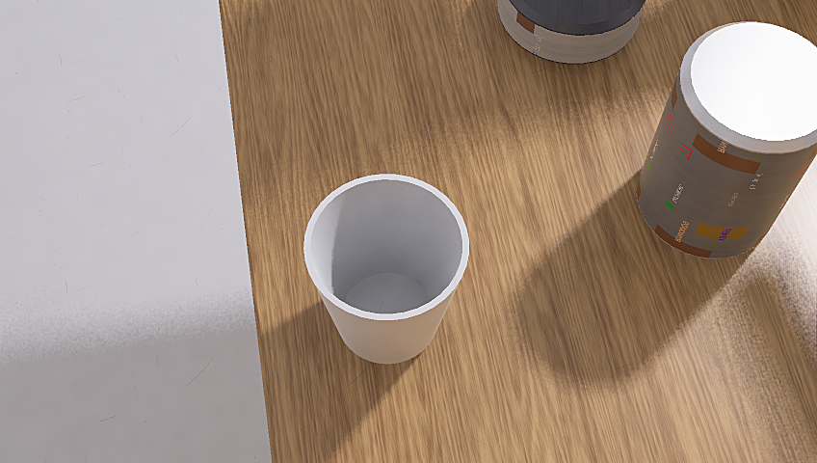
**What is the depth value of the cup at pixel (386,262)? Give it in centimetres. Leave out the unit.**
56

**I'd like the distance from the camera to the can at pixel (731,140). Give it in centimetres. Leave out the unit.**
48

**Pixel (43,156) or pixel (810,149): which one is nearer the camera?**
pixel (810,149)

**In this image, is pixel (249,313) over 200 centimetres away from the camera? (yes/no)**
No.

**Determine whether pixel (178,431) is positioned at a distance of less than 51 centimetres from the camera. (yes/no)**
No.

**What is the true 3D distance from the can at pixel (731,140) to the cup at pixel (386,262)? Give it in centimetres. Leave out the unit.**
18

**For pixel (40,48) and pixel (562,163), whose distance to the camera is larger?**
pixel (40,48)

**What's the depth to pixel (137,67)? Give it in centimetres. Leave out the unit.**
148

